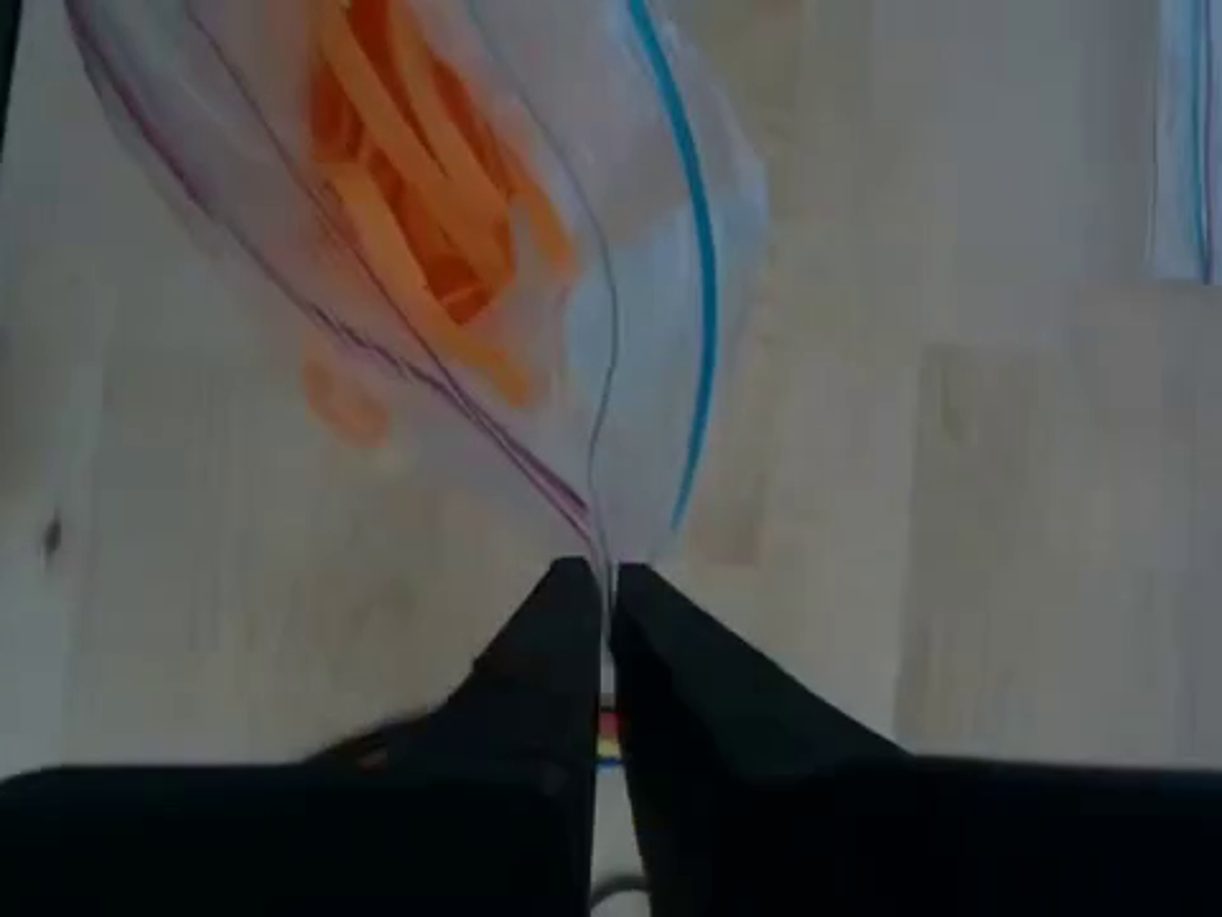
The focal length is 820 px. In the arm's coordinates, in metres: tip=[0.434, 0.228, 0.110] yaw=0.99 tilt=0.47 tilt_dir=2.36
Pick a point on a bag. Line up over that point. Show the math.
Bag: at (472, 166)
Spot straight below the gripper: (512, 572)
Gap right in the image ≈ -0.012 m
Gap up in the image ≈ 0.101 m
Image right, in the arm's axes = (cos(yaw), sin(yaw)) = (cos(0.99), sin(0.99)) = (0.549, 0.836)
Image up, in the arm's axes = (-sin(yaw), cos(yaw)) = (-0.836, 0.549)
Move = gap right × image right + gap up × image up = -0.012 × (0.549, 0.836) + 0.101 × (-0.836, 0.549) = (-0.091, 0.045) m
Goal = tip + move = (0.434, 0.228) + (-0.091, 0.045) = (0.343, 0.273) m
Length of the move = √((-0.091)² + 0.045²) = 0.102 m
Already lined up (within 0.02 m)? 0.102 ≥ 0.02, so no
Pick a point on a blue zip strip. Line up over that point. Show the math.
Blue zip strip: at (653, 49)
Spot straight below the gripper: (512, 572)
Gap right in the image ≈ 0.038 m
Gap up in the image ≈ 0.141 m
Image right, in the arm's axes = (cos(yaw), sin(yaw)) = (cos(0.99), sin(0.99)) = (0.549, 0.836)
Image up, in the arm's axes = (-sin(yaw), cos(yaw)) = (-0.836, 0.549)
Move = gap right × image right + gap up × image up = 0.038 × (0.549, 0.836) + 0.141 × (-0.836, 0.549) = (-0.097, 0.109) m
Goal = tip + move = (0.434, 0.228) + (-0.097, 0.109) = (0.337, 0.337) m
Length of the move = √((-0.097)² + 0.109²) = 0.146 m
Already lined up (within 0.02 m)? 0.146 ≥ 0.02, so no
